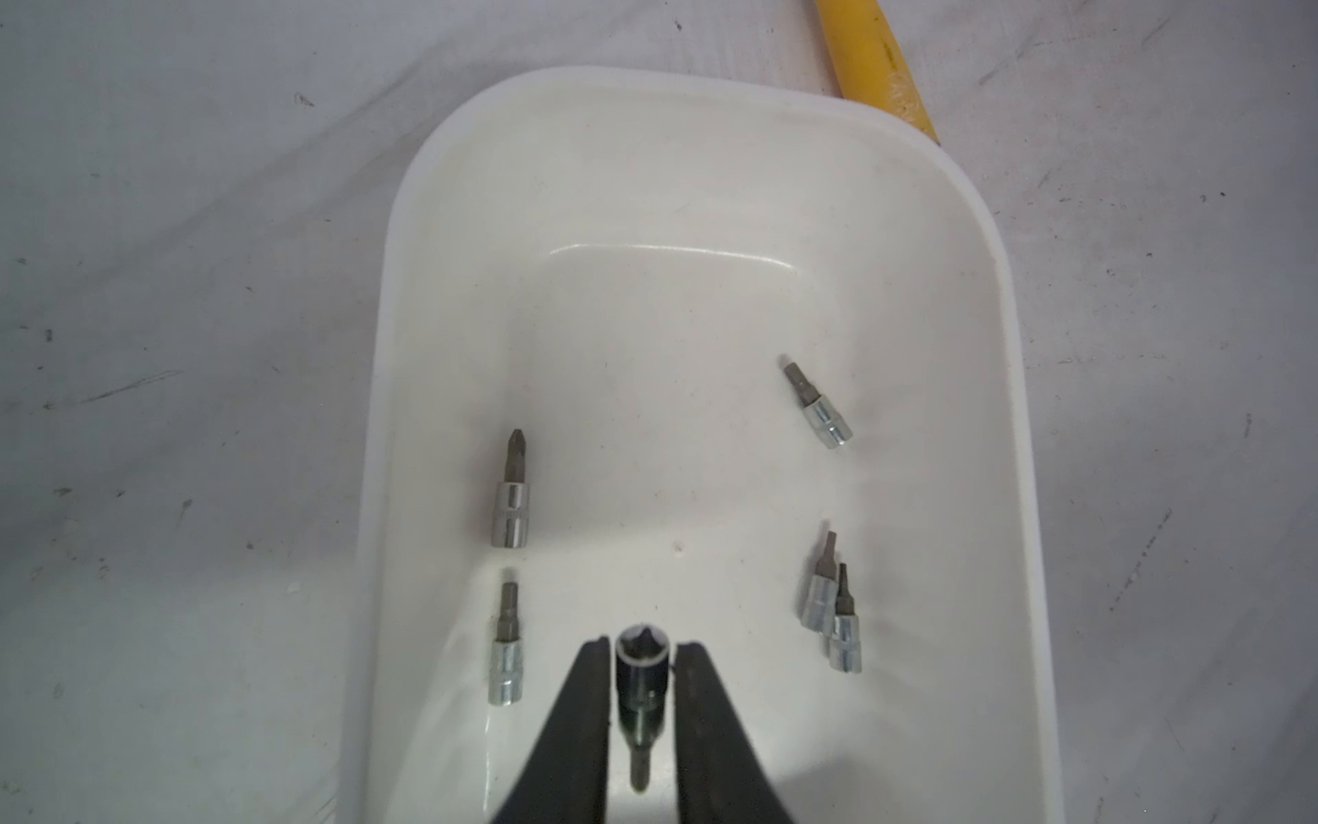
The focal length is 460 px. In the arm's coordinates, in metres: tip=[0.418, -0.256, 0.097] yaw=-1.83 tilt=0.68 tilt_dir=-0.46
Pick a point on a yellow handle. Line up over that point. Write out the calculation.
Yellow handle: at (872, 70)
Spot straight below the gripper: (648, 667)
Gap right in the picture ~ 0.099 m
Gap up in the picture ~ 0.190 m
Picture right, in the arm's axes = (cos(yaw), sin(yaw)) = (cos(-1.83), sin(-1.83)) = (-0.256, -0.967)
Picture up, in the arm's axes = (-sin(yaw), cos(yaw)) = (0.967, -0.256)
Move = gap right * picture right + gap up * picture up = 0.099 * (-0.256, -0.967) + 0.190 * (0.967, -0.256) = (0.158, -0.144) m
Goal = tip + move = (0.418, -0.256) + (0.158, -0.144) = (0.576, -0.400) m
Distance to move = sqrt(0.158**2 + (-0.144)**2) = 0.214 m
Lined up before the move (within 0.02 m)? 0.214 >= 0.02, so no
